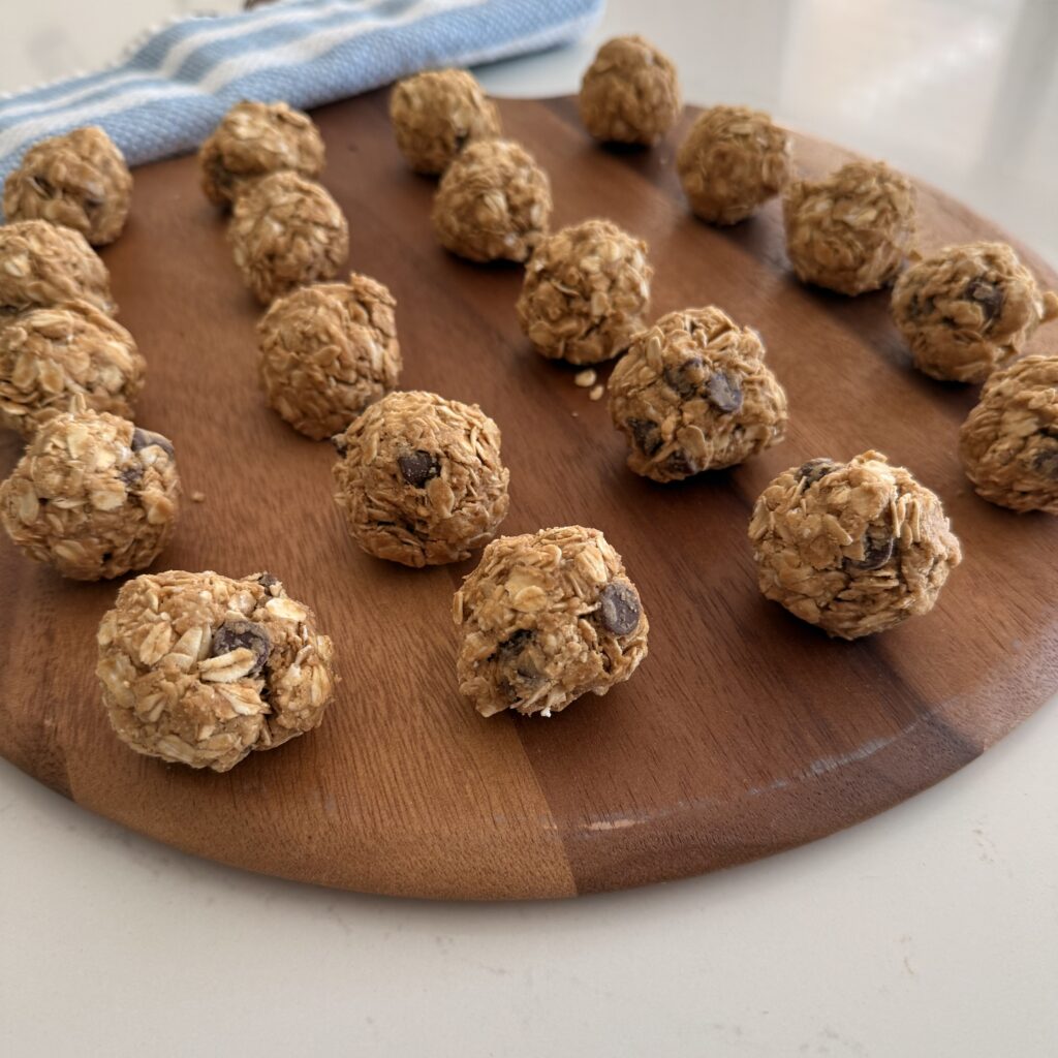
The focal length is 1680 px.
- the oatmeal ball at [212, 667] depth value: 0.291 m
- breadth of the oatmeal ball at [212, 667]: 0.041 m
